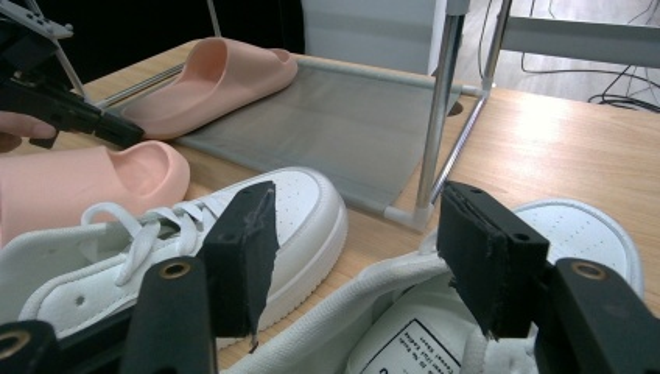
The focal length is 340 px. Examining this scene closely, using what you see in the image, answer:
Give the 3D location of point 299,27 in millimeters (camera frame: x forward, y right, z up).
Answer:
(1805, -158, 850)

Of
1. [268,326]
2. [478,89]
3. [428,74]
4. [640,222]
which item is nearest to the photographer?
[268,326]

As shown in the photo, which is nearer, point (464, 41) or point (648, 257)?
point (648, 257)

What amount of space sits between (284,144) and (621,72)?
7.286ft

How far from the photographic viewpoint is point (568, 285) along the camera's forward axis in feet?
0.20

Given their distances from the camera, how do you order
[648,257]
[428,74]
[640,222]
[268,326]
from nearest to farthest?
[268,326] < [648,257] < [640,222] < [428,74]

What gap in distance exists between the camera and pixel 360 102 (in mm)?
444

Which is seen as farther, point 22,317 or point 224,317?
point 22,317

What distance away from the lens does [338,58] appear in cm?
192.2

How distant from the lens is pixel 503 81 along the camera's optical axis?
6.071 feet

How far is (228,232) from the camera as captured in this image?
0.07 metres

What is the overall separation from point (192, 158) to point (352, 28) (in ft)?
5.37

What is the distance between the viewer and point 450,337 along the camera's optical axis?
0.493 feet

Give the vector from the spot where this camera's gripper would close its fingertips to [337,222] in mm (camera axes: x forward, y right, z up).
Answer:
(134, -3, -19)

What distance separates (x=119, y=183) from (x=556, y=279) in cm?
30.0

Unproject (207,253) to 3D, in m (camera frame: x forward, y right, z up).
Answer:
(0.071, -0.026, -0.014)

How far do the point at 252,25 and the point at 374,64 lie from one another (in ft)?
2.21

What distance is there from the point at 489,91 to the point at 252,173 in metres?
0.32

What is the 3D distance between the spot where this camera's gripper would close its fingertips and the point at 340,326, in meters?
0.06

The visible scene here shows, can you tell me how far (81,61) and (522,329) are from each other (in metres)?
1.41

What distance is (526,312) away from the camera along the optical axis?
7.2 centimetres

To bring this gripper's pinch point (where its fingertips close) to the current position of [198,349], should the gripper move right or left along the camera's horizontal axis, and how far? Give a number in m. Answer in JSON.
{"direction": "left", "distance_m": 0.028}

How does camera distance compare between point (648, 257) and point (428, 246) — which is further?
point (648, 257)

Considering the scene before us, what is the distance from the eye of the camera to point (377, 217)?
293mm

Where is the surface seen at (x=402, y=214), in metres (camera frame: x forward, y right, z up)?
(0.282, 0.061, -0.023)

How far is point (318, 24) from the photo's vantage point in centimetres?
185.6

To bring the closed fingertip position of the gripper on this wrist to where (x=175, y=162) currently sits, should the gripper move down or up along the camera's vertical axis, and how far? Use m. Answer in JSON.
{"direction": "up", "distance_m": 0.028}
